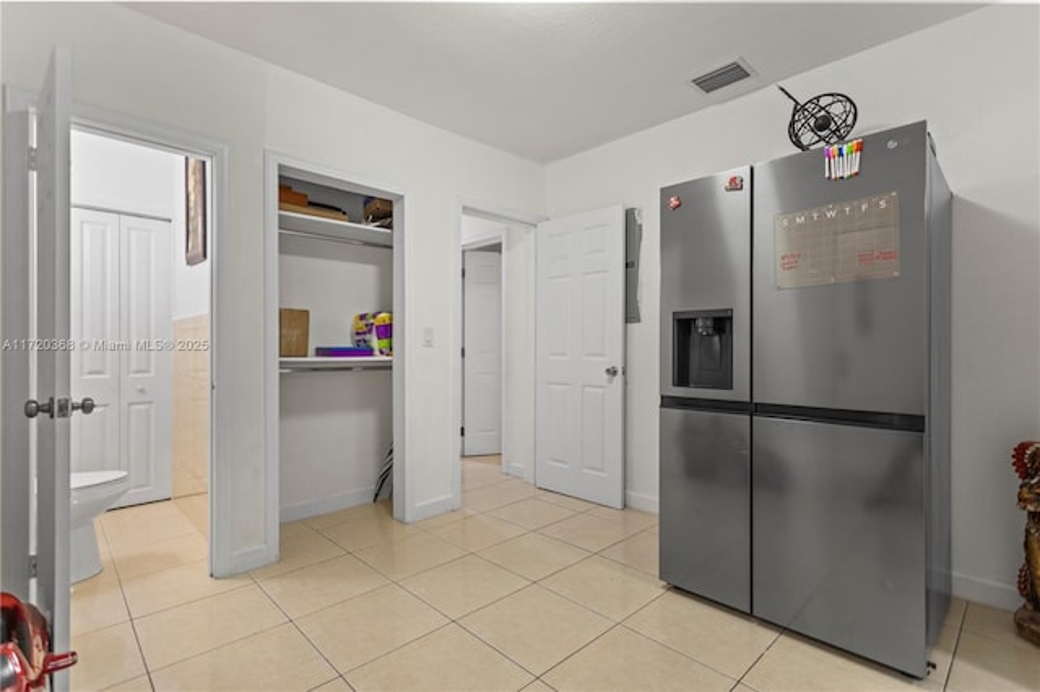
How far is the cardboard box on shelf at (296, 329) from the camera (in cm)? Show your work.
Edges: (294, 308), (294, 357)
Actual span ≈ 30.5 cm
Apparent span = 357 - 308 = 49 px
Focal length ≈ 510 px
Distance from the camera = focal length * actual span / apparent span = 510 * 30.5 / 49 = 317.4 cm
